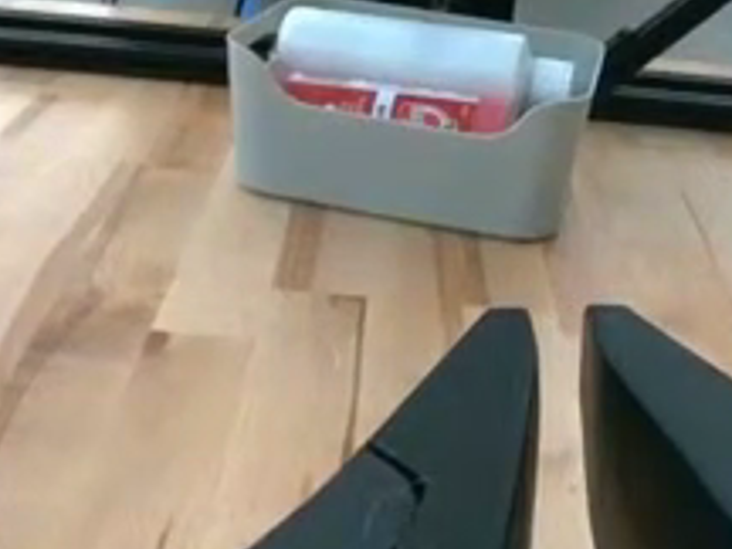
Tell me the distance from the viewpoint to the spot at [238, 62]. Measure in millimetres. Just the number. 582
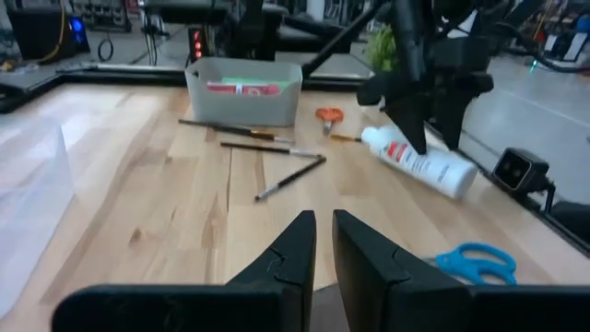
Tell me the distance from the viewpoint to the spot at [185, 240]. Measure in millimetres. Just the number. 271
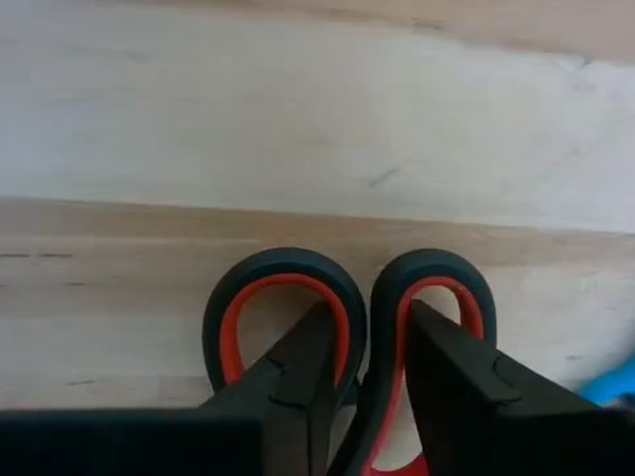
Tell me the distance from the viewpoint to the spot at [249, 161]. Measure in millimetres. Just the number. 98
